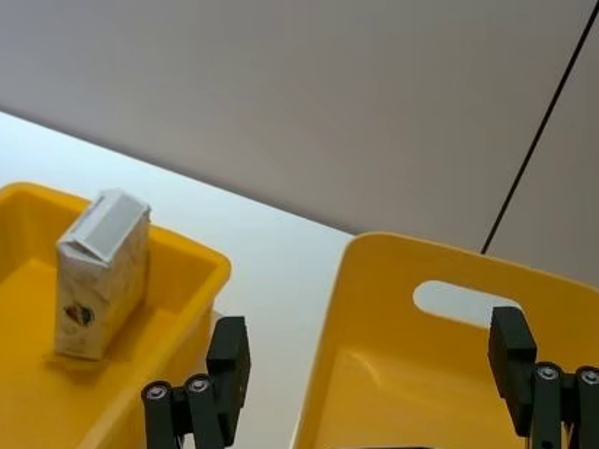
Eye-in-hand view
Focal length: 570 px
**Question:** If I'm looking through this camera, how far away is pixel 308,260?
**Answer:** 21.0 inches

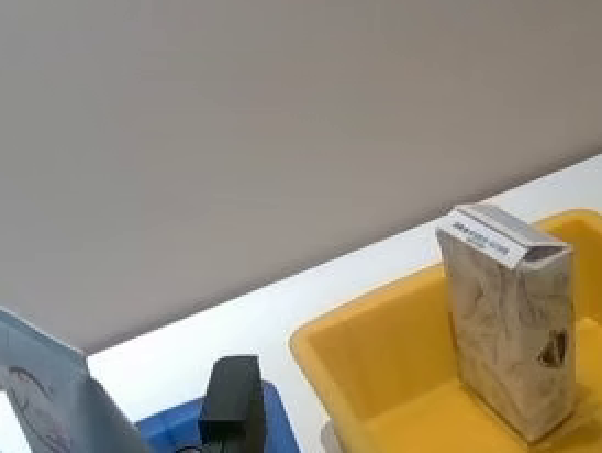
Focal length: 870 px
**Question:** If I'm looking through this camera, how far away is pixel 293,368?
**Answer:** 21.1 inches

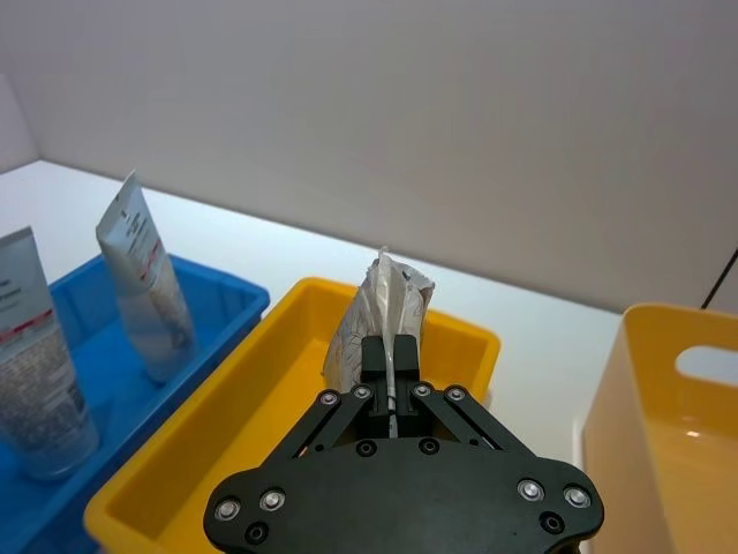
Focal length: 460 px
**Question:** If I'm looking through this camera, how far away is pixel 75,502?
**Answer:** 9.8 inches

